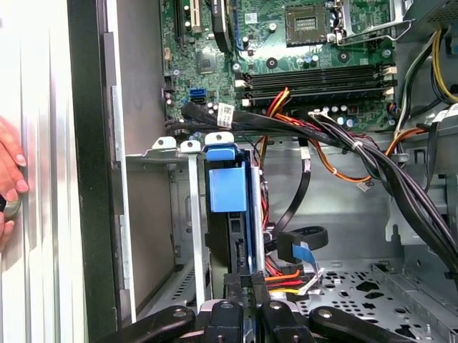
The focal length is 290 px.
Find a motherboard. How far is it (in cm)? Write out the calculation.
Location: (234, 53)
Edge pixels: (163, 65), (392, 65)
Apparent size = 392 - 163 = 229 px
True size ≈ 24.1 cm
Distance from the camera = focal length × true size / apparent size = 290 × 24.1 / 229 = 30.5 cm
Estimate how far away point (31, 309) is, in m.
0.358
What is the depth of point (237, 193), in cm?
17.1
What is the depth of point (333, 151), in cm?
31.4
